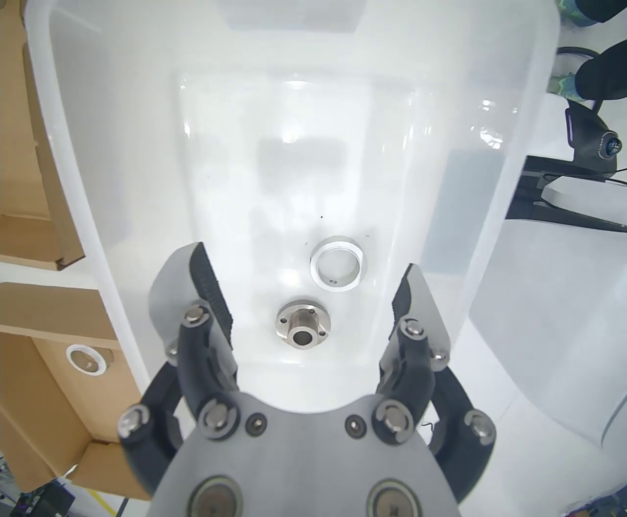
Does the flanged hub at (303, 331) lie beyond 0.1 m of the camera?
yes

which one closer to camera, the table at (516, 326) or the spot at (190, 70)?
It's the spot at (190, 70).

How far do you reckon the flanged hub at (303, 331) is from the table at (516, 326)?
It's about 0.21 m.

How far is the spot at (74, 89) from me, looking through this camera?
0.16 m or so.

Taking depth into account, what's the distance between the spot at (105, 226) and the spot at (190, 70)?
Around 0.15 m, point to point.

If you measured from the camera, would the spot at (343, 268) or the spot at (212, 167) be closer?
Closer: the spot at (212, 167)

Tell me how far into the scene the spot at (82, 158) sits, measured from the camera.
About 0.18 m.

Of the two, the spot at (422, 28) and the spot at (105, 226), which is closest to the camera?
I'd say the spot at (422, 28).

